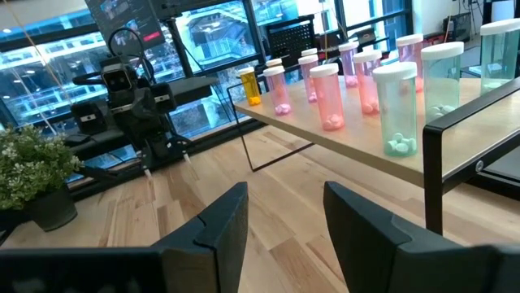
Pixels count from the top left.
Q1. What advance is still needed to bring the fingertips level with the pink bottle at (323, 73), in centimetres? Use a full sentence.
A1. The remaining forward travel before the fingers are even with the pink bottle at (323, 73) is 15.0 centimeters.

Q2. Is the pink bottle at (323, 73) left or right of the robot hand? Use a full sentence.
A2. In this image, the pink bottle at (323, 73) sits on the gripper's right.

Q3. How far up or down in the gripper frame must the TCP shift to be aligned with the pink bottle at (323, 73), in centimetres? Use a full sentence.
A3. On the wrist cam picture, the pink bottle at (323, 73) is away from where the fingers aim, vertically, by 3.4 centimeters up.

